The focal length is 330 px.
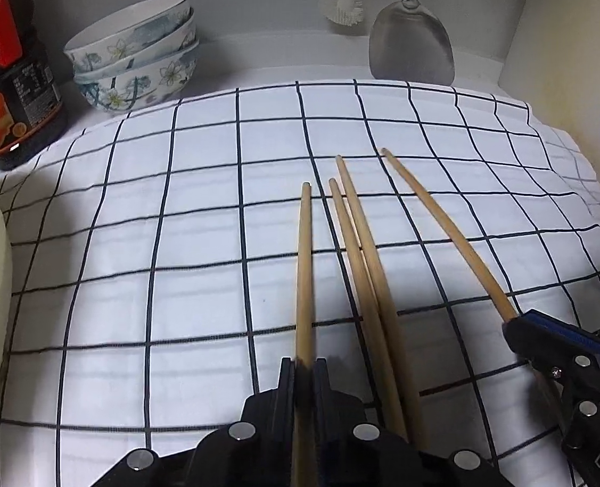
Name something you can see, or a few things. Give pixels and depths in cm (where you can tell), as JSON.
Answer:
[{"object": "metal spatula", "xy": [410, 43], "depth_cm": 25.2}, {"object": "dark oil bottle", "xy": [5, 75]}, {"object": "brush", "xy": [346, 0]}, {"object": "checked cloth", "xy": [144, 250], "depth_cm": 16.3}, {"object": "cream wall", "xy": [596, 64]}]

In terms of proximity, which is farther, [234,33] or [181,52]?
[234,33]

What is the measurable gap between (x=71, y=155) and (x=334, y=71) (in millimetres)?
280

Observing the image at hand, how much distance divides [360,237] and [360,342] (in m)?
0.06

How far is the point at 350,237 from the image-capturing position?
0.557 ft

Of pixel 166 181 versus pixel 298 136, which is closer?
pixel 166 181

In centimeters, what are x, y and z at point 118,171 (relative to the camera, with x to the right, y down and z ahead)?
(-12.6, -5.4, 20.1)

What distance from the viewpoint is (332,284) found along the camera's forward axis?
15.3 centimetres

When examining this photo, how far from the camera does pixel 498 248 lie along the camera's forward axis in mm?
174

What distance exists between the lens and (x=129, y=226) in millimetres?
174

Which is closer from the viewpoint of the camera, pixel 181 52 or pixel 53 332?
pixel 53 332

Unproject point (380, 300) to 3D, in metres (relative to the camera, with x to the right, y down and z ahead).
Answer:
(0.037, 0.026, 0.146)

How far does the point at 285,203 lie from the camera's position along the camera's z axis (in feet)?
0.61

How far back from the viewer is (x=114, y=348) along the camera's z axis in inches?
5.02

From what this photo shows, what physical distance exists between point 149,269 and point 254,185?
0.08m

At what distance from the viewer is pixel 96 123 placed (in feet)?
0.88

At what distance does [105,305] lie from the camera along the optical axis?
141mm

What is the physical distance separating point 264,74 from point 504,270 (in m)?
0.30
